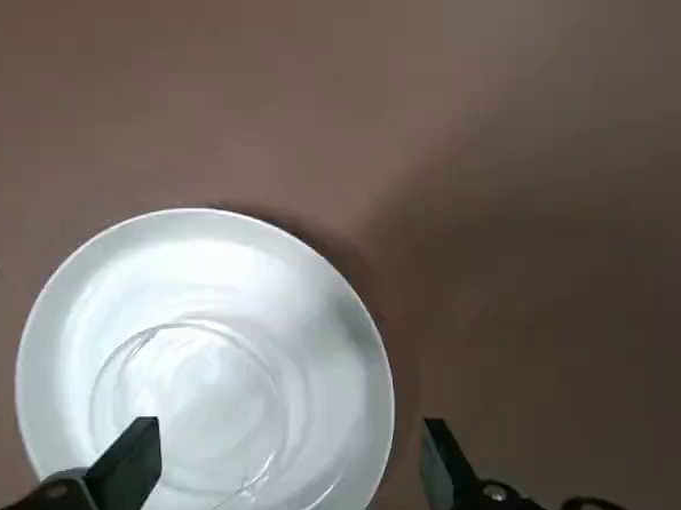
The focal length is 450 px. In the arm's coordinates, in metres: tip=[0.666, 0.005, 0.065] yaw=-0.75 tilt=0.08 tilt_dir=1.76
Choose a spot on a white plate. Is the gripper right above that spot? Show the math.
White plate: at (198, 319)
Spot straight below the gripper: (309, 375)
Offset right in the image ≈ -0.056 m
Offset up in the image ≈ 0.026 m
Image right, in the arm's axes = (cos(yaw), sin(yaw)) = (cos(-0.75), sin(-0.75)) = (0.732, -0.682)
Image up, in the arm's axes = (-sin(yaw), cos(yaw)) = (0.682, 0.732)
Move = offset right × image right + offset up × image up = -0.056 × (0.732, -0.682) + 0.026 × (0.682, 0.732) = (-0.023, 0.057) m
Target = tip + move = (0.666, 0.005) + (-0.023, 0.057) = (0.643, 0.062) m
Length of the move = √((-0.023)² + 0.057²) = 0.061 m
Lined up (within 0.02 m)? 0.061 ≥ 0.02, so no
